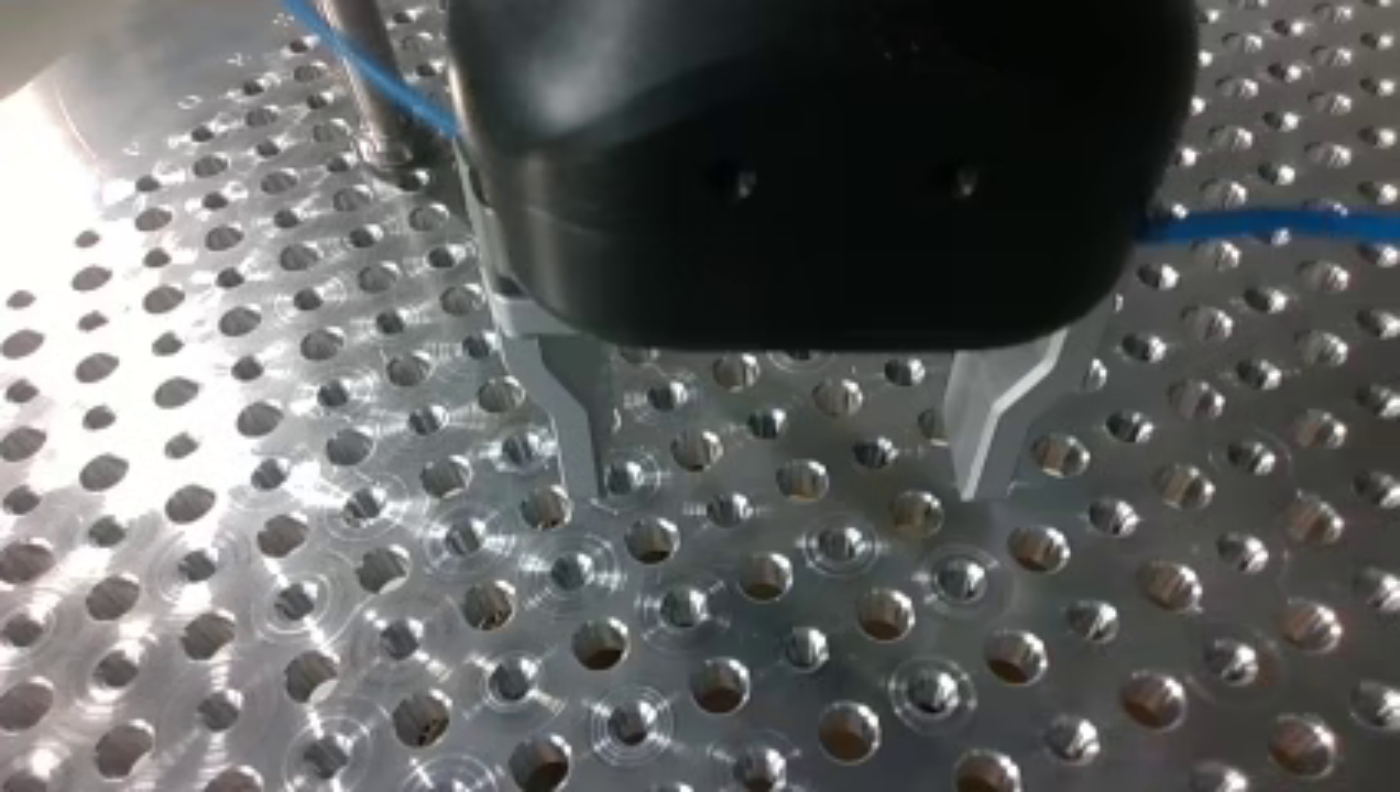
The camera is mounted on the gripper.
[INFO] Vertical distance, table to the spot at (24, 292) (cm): 0.0
